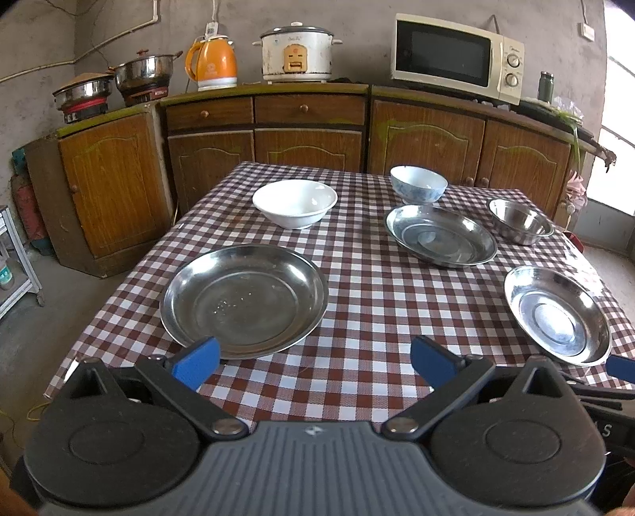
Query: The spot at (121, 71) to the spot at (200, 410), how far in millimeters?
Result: 1435 millimeters
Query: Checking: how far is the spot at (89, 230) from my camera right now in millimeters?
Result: 938 millimeters
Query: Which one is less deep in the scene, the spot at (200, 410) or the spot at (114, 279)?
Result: the spot at (200, 410)
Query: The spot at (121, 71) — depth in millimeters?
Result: 843 millimeters
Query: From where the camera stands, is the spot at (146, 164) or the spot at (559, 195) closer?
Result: the spot at (559, 195)
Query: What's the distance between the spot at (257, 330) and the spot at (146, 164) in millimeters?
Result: 988 millimeters
